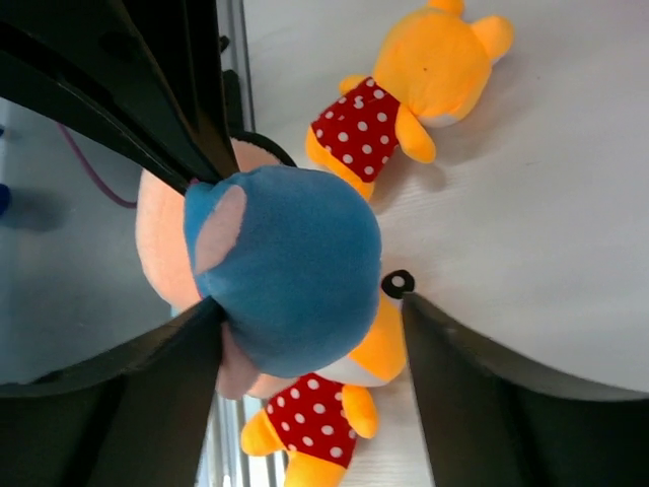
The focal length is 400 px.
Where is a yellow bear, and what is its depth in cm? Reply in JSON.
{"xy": [429, 78], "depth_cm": 33.5}
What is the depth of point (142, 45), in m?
0.096
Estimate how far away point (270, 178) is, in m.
0.133
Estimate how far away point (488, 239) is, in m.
0.358
